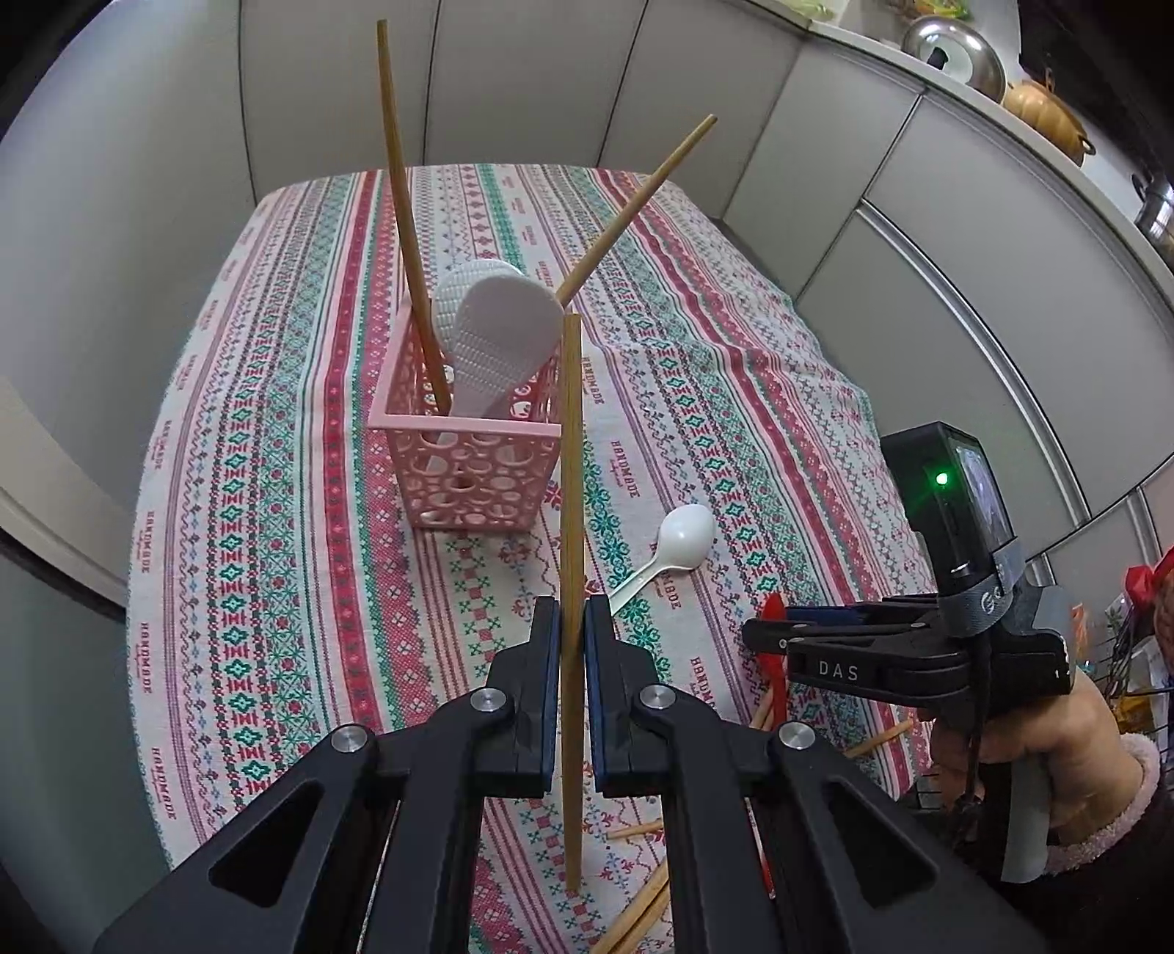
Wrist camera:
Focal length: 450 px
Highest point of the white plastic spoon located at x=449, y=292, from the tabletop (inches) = 4.8
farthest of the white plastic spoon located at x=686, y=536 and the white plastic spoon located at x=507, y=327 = white plastic spoon located at x=686, y=536
